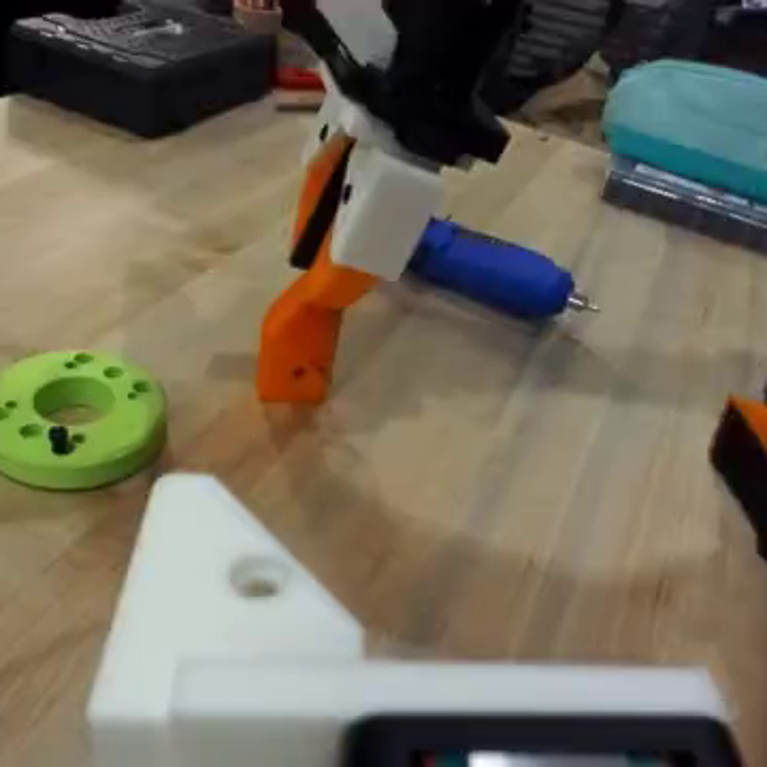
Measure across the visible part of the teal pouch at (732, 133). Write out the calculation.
Real size: about 11.1 cm
Edge pixels: (715, 184), (752, 75)
Size in the image = sqrt((752 - 715)^2 + (184 - 75)^2) = 115 px
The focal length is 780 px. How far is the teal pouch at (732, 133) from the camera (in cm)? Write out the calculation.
Depth = focal length * real size / size in the image = 780 * 11.1 / 115 = 75.3 cm
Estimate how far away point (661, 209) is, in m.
0.760
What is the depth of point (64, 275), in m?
0.505
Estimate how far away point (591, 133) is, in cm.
145.5
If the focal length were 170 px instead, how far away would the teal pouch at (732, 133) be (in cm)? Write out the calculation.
Depth = focal length * real size / size in the image = 170 * 11.1 / 115 = 16.4 cm
